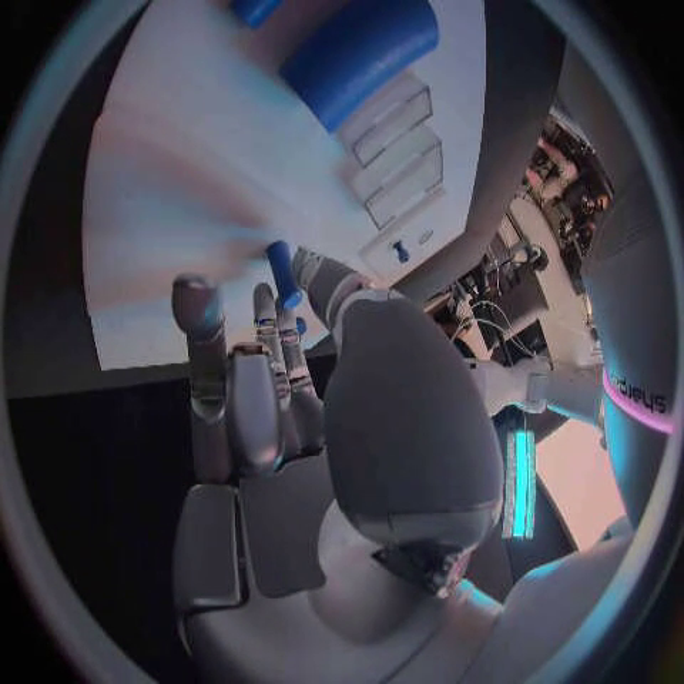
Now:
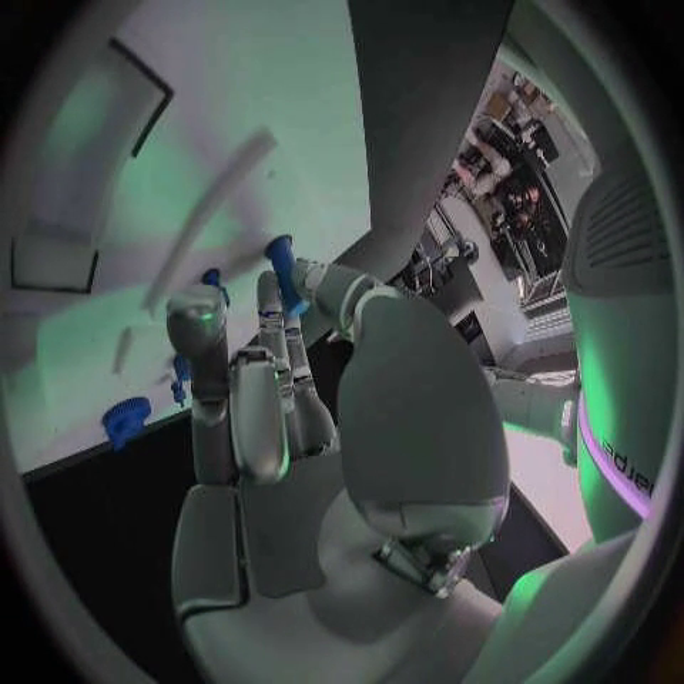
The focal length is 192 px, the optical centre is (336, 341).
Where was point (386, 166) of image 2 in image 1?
[479, 196]
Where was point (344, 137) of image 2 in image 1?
[465, 187]
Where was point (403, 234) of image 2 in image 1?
[481, 237]
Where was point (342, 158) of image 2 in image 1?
[461, 196]
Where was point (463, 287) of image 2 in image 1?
[530, 293]
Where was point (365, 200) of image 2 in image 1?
[465, 215]
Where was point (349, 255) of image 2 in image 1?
[447, 249]
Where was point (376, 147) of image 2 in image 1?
[476, 188]
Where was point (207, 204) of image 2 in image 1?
[414, 210]
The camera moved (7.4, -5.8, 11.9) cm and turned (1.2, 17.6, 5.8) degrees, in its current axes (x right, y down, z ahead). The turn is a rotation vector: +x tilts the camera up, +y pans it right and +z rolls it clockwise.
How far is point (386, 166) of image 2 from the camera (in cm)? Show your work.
In image 1: (479, 196)
Lens distortion: too large to triangulate
Estimated depth ≈ 13.5 cm
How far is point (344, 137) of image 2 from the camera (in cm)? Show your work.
In image 1: (465, 187)
Lens distortion: too large to triangulate
Estimated depth ≈ 8.9 cm
